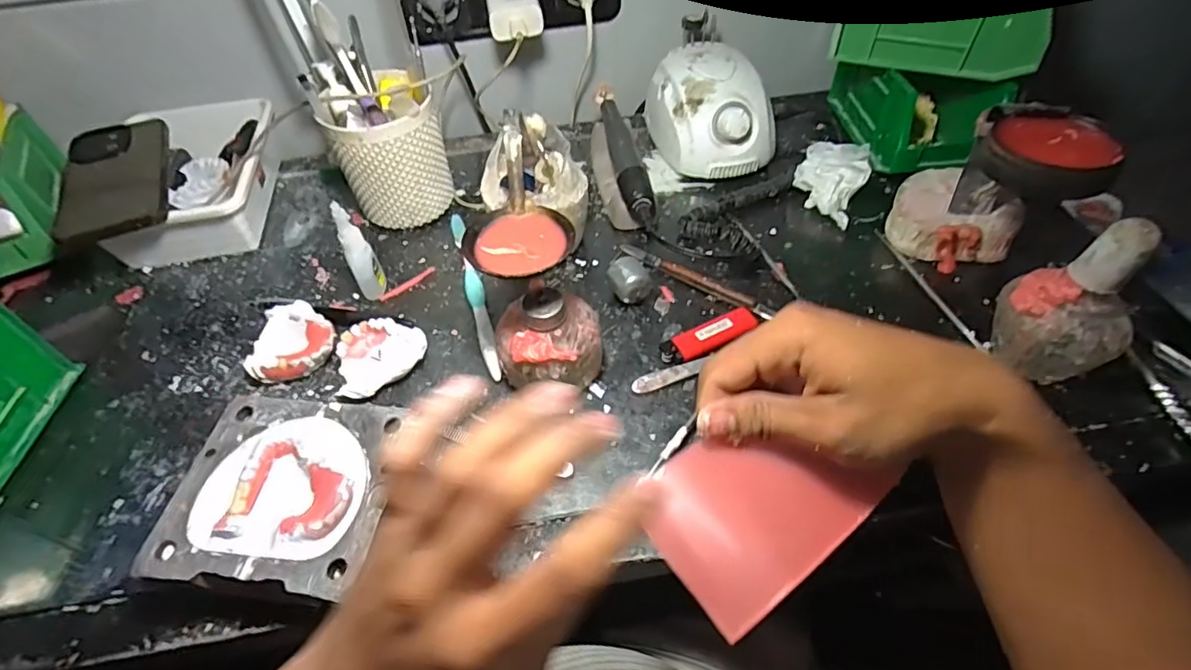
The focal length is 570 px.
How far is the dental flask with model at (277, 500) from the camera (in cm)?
35.3
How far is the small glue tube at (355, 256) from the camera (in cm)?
45.9
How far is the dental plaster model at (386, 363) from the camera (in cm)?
43.3
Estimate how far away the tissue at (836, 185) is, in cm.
53.6
